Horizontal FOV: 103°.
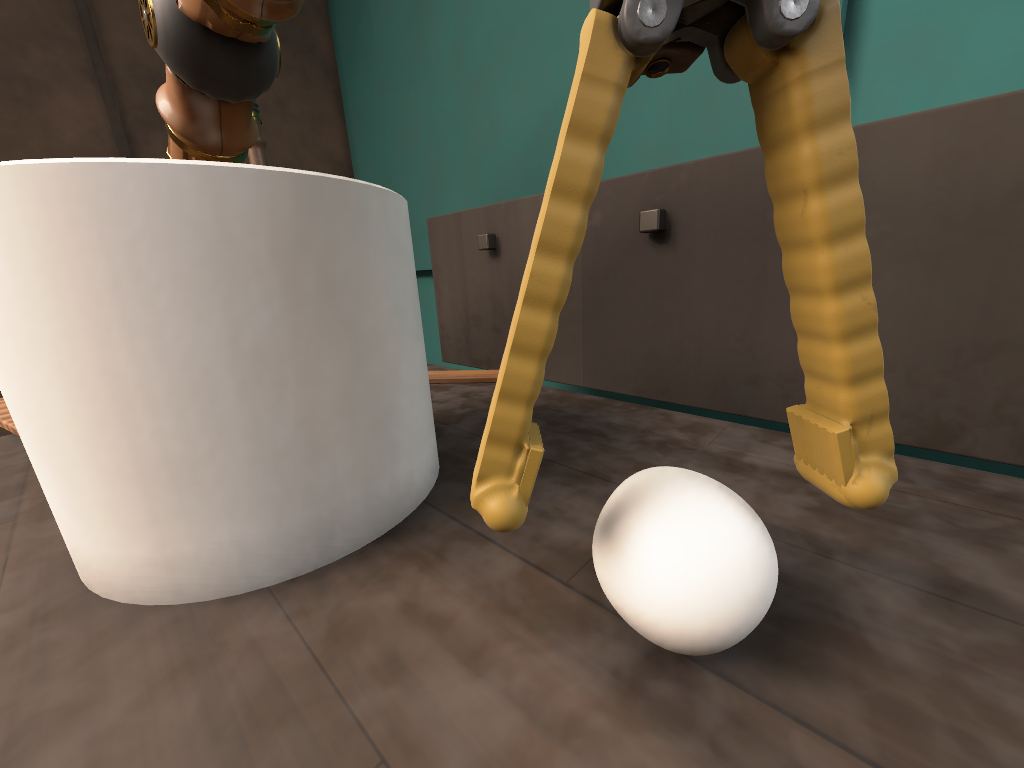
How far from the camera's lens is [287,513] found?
272mm

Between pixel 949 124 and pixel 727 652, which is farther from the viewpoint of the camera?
pixel 949 124

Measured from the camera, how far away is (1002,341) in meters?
0.457

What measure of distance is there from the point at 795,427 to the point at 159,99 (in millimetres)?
753

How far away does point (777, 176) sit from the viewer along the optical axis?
0.163 metres

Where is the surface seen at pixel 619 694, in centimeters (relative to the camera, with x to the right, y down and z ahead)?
(5.1, 14.8, 19.4)

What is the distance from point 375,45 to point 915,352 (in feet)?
7.156

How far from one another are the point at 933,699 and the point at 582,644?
0.513 feet

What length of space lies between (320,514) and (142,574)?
0.109 meters

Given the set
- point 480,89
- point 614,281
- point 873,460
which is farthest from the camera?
point 480,89

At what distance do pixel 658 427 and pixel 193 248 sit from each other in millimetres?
464

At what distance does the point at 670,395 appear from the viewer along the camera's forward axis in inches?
29.22

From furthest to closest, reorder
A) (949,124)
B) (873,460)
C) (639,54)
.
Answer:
(949,124)
(873,460)
(639,54)

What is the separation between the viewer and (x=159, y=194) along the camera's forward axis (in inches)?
8.23

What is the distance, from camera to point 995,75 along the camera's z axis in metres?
0.721

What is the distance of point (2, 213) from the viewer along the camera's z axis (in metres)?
0.201

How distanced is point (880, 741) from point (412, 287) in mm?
382

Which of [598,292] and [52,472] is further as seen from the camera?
[598,292]

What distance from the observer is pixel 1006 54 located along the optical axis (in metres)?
0.708

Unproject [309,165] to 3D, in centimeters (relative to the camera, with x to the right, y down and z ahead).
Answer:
(-102.6, -110.7, 206.2)

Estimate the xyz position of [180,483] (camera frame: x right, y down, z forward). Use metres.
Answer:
(-0.200, 0.060, 0.245)

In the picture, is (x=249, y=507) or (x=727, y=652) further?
(x=249, y=507)

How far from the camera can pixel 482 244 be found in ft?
3.063
